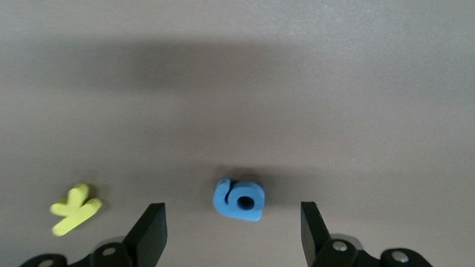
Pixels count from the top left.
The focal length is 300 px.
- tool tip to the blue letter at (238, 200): 0.033 m
